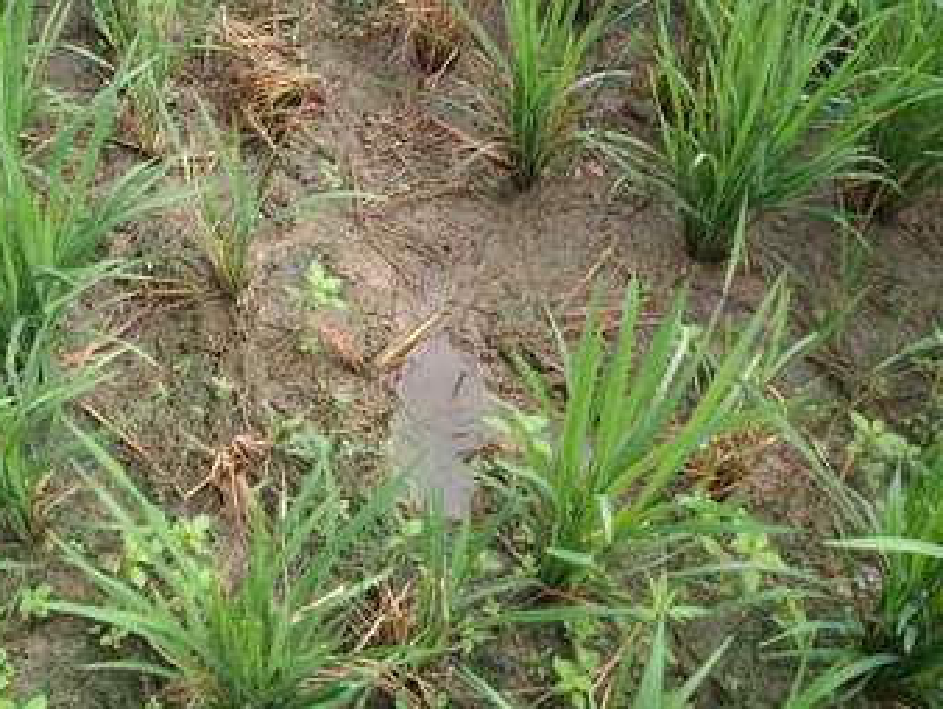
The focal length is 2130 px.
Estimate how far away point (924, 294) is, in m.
2.055
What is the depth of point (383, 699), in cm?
177.1
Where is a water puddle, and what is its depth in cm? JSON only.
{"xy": [439, 422], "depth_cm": 195.6}
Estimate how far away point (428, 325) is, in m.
2.020
